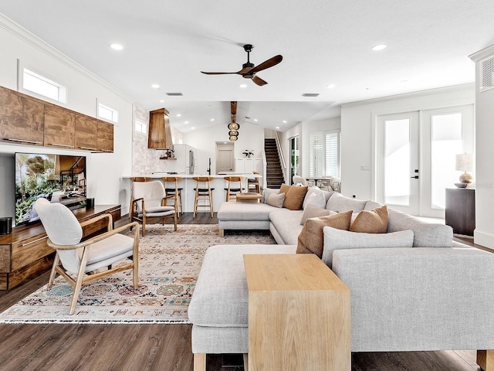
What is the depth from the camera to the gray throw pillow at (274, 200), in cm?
499.0
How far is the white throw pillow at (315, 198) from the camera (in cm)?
374.0
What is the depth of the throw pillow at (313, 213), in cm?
345.7
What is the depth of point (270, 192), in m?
5.457
